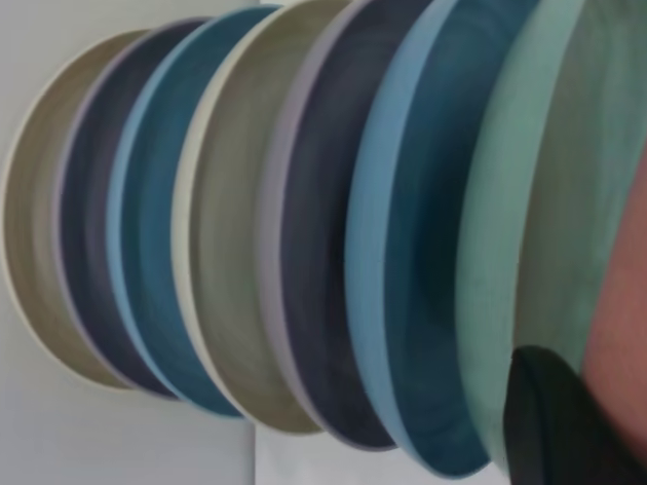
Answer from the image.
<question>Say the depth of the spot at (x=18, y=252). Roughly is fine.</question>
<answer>30 cm.</answer>
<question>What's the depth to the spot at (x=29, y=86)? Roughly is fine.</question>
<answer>34 cm.</answer>
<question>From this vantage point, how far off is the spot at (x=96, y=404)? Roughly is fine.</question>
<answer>37 cm.</answer>
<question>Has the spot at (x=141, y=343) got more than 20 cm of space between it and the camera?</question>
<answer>Yes.</answer>
